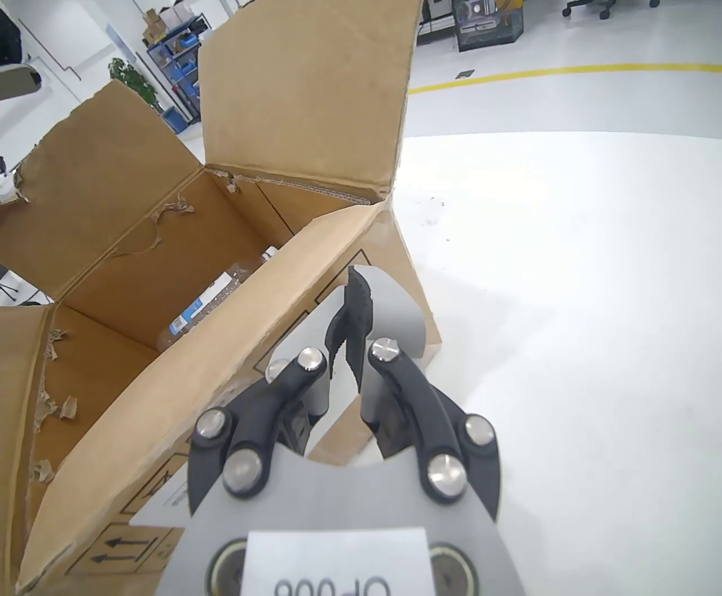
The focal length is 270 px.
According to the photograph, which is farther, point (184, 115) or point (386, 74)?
point (184, 115)

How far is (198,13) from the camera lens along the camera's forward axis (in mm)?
4097

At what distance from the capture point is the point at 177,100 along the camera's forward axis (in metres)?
4.678

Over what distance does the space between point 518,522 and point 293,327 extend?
185 mm

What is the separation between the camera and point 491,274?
0.845ft

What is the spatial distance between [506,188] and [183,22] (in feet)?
20.855

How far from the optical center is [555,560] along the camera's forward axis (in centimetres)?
13.8

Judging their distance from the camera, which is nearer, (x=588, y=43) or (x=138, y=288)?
(x=138, y=288)

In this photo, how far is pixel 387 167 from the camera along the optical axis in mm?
136

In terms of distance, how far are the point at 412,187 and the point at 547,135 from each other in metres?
0.183

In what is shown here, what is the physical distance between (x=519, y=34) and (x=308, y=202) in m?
2.894

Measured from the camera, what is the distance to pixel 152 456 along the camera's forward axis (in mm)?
97

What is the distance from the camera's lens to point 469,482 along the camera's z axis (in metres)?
0.060

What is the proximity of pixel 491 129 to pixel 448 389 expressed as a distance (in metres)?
1.655

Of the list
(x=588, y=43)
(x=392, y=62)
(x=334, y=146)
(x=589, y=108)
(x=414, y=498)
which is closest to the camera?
(x=414, y=498)

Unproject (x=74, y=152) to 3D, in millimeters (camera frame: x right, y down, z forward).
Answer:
(-286, -143, 259)

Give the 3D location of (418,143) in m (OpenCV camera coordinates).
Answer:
(0.112, -0.244, 0.442)

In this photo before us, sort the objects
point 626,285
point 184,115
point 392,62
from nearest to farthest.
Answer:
point 392,62 < point 626,285 < point 184,115

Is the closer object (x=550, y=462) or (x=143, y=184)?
(x=550, y=462)

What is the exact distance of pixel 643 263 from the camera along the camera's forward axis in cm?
20.3

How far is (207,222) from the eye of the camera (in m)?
0.354

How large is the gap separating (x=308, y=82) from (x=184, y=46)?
20.789ft

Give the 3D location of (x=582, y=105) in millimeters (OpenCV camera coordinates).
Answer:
(1151, -920, 1221)
